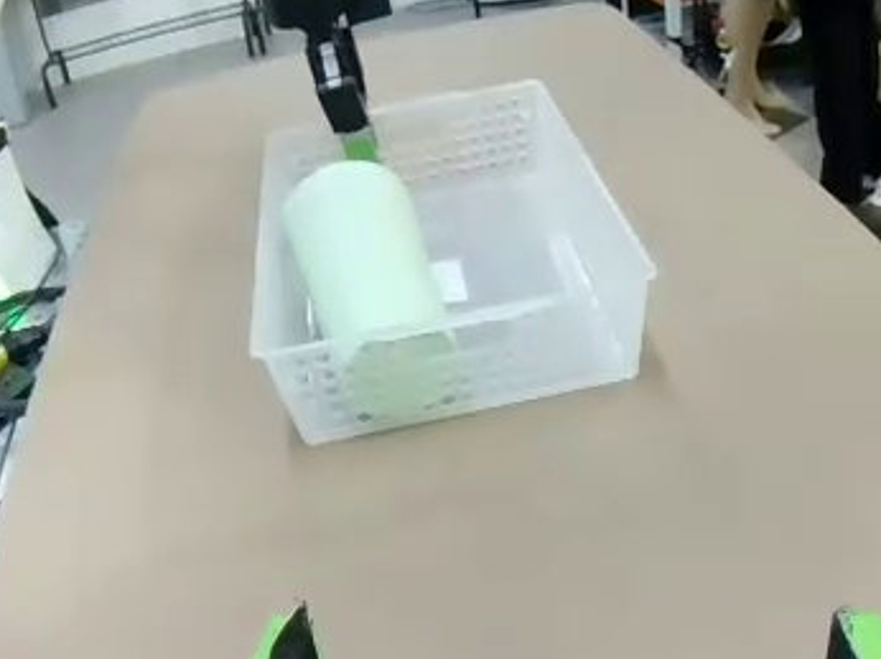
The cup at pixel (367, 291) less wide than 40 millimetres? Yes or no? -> no
